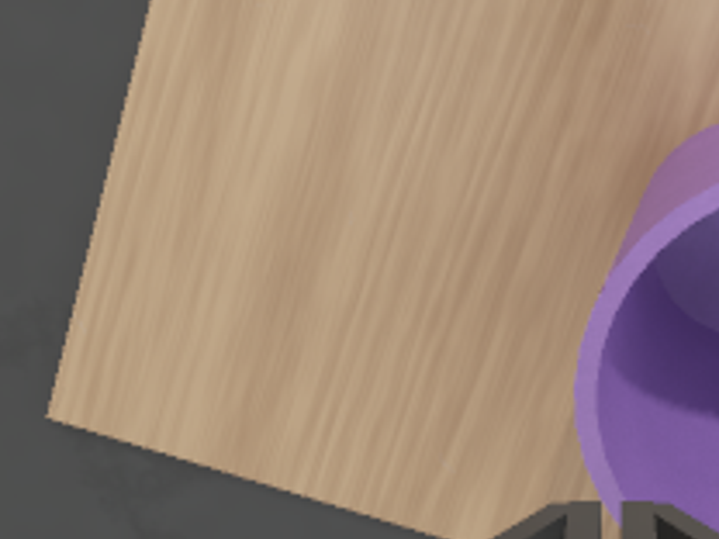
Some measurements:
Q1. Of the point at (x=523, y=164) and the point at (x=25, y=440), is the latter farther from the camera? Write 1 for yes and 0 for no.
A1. 1

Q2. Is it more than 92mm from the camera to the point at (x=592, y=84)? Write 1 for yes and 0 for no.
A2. 1

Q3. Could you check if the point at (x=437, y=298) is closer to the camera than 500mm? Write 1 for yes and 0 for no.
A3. 1

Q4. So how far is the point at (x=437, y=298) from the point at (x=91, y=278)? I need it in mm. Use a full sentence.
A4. The distance from the point at (x=437, y=298) to the point at (x=91, y=278) is 69mm.

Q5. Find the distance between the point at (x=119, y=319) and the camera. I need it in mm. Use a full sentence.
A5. The z-distance from the camera to the point at (x=119, y=319) is 256mm.

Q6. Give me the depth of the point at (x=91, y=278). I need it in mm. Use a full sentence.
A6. The distance from the camera to the point at (x=91, y=278) is 254mm.

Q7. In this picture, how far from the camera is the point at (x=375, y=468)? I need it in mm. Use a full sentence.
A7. The camera is separated from the point at (x=375, y=468) by 256mm.

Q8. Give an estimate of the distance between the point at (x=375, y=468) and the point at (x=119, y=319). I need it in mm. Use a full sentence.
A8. Taking depth into account, the point at (x=375, y=468) and the point at (x=119, y=319) are 60mm apart.

